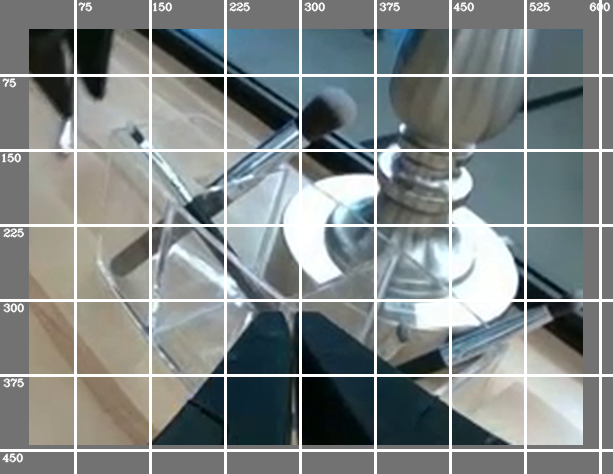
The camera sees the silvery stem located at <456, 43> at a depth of 0.3 m.
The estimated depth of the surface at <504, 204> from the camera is 2.3 m.
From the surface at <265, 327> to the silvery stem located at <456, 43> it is 0.2 m.
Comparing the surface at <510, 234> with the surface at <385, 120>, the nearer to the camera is the surface at <510, 234>.
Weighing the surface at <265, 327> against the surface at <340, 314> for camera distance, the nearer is the surface at <265, 327>.
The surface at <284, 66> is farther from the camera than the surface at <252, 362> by 2.6 m.
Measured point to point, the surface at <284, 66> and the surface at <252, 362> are 2.7 m apart.
